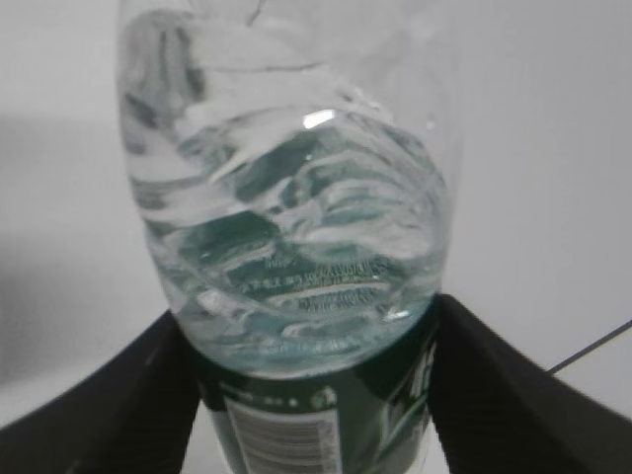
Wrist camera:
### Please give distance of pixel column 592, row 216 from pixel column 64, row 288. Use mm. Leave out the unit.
329

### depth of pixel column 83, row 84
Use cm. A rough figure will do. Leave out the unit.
34

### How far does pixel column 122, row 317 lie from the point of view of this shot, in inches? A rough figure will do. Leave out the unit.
9

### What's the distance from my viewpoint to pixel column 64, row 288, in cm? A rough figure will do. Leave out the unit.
23

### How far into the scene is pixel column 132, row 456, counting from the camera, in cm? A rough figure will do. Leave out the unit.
8

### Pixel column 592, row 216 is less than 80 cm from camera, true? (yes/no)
Yes

